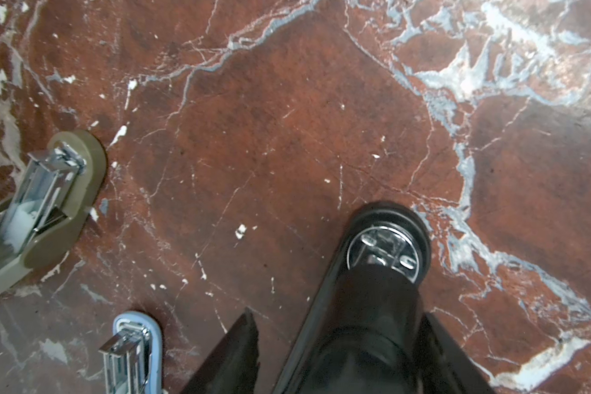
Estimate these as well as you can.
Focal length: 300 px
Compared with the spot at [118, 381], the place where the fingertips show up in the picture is higher.
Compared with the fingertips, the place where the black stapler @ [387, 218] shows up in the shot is higher.
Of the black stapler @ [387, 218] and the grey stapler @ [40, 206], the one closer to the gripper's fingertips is the black stapler.
